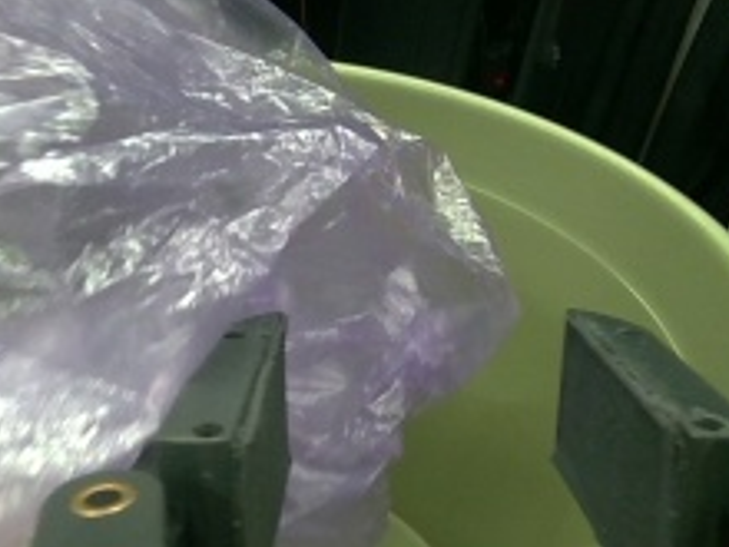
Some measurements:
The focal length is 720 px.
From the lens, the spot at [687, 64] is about 188 centimetres away.
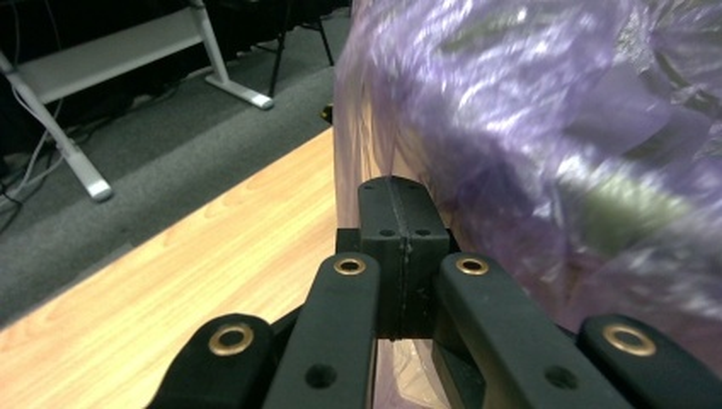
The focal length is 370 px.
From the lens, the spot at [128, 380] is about 23 centimetres away.
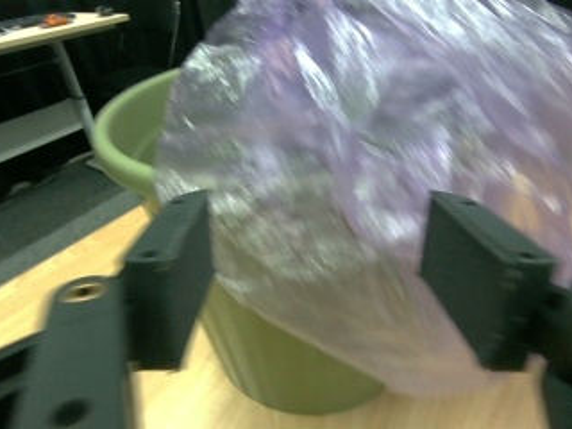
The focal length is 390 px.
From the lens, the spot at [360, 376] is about 24 centimetres away.
